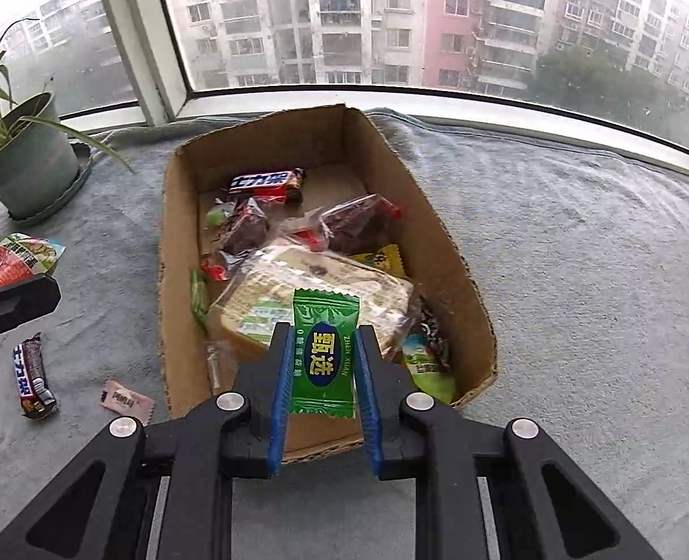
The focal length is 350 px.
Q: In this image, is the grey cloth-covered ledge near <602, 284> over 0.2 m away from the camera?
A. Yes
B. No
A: A
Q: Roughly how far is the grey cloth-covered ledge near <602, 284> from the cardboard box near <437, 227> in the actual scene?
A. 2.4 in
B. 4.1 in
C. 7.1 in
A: C
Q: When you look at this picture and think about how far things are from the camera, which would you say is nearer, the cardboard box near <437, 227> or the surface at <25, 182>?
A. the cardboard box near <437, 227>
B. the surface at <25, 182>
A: A
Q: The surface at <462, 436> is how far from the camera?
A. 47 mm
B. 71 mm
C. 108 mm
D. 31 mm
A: B
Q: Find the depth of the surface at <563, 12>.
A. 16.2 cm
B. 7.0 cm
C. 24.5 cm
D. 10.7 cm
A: C
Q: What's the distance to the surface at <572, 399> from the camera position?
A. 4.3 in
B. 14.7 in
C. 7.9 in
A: C
